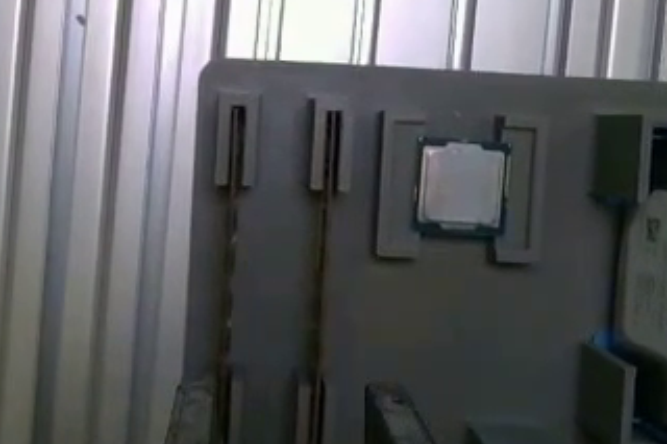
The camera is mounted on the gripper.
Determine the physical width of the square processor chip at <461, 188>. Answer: about 3.3 cm
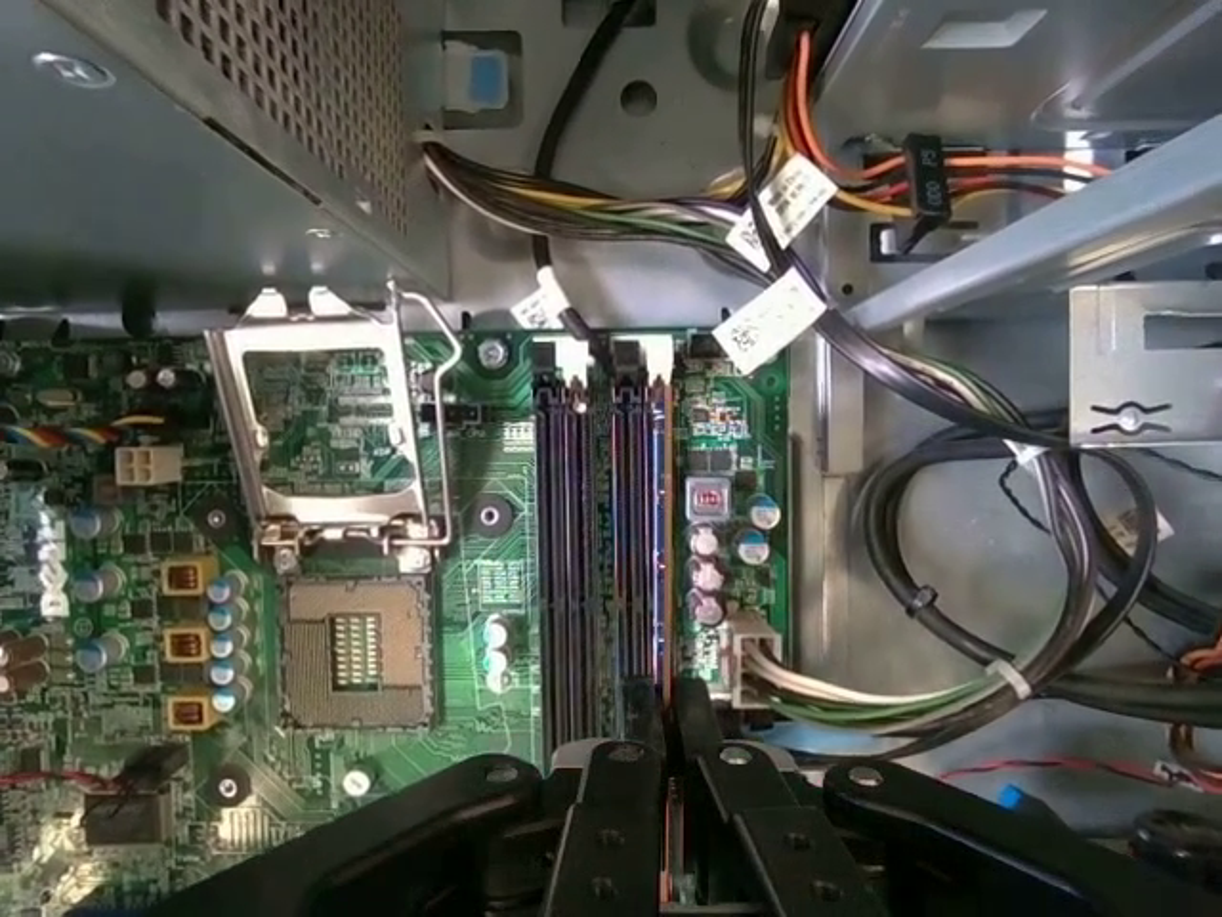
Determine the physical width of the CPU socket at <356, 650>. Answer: about 3.9 cm
